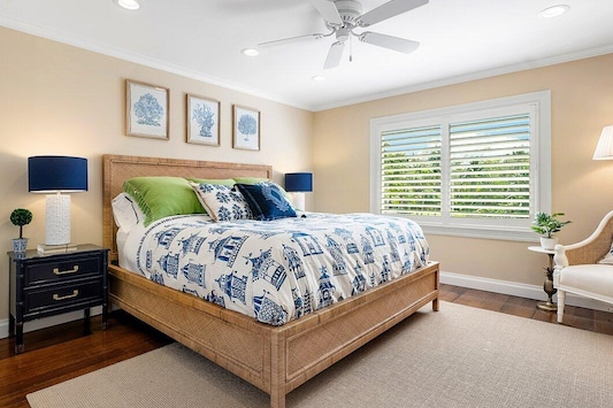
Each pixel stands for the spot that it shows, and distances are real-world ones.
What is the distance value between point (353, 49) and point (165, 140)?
2133 mm

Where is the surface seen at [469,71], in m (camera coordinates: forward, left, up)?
(4.07, -1.84, 1.50)

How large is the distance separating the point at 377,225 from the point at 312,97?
2852 millimetres

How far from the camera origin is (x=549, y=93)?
369cm

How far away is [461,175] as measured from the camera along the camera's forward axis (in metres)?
4.25

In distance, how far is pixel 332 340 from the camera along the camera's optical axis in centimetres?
209

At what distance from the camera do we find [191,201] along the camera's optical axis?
3.10 meters

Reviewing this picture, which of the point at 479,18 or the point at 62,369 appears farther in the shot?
the point at 479,18

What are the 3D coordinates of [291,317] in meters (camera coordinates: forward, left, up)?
(1.81, 0.08, -0.58)

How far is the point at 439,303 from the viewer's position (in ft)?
11.9

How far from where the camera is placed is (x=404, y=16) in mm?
2744

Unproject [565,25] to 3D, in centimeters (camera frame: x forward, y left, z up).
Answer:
(297, -210, 146)

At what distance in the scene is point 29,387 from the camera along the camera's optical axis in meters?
1.95

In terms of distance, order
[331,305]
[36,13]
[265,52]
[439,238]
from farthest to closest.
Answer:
[439,238]
[265,52]
[36,13]
[331,305]

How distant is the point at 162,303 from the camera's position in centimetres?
244

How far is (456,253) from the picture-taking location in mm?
4355

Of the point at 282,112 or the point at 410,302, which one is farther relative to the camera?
the point at 282,112

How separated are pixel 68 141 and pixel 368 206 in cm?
365

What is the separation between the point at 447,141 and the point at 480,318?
2109mm

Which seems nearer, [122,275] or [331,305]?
[331,305]

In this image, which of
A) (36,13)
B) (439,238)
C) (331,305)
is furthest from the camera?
(439,238)

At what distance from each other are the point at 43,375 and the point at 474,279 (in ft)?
13.7

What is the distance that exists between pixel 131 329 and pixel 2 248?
1.17 m
